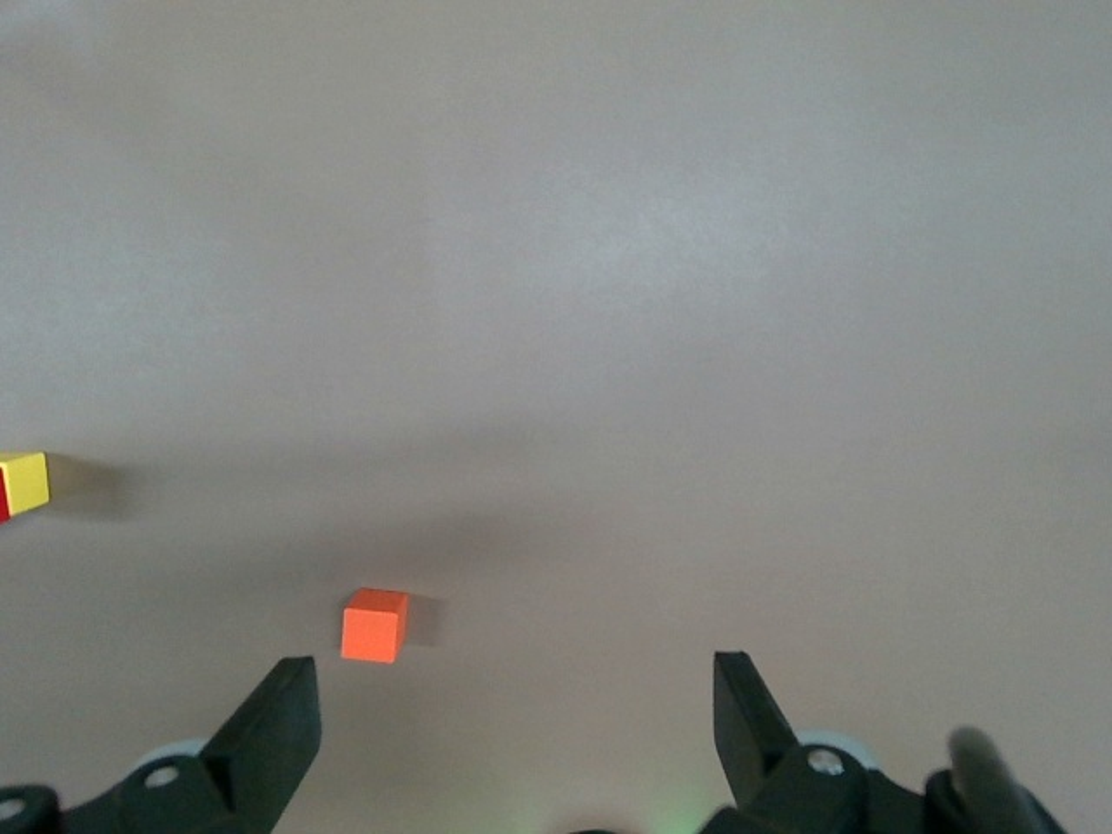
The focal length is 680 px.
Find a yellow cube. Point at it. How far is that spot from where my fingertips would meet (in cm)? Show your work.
Where the fingertips would meet: at (515, 664), depth ≈ 16.4 cm
Yellow cube: at (23, 482), depth ≈ 61.5 cm
Ahead = object depth - fingertip depth = 61.5 - 16.4 = 45.1 cm
Right of the fingertips ≈ -48.5 cm
Down from the fingertips ≈ -0.2 cm
Total distance = √(ahead² + right² + down²) = √(45.1² + (-48.5)² + (-0.2)²) = 66.2 cm
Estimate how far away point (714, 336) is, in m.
0.630
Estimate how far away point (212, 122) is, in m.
0.599
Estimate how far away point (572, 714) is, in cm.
68.5
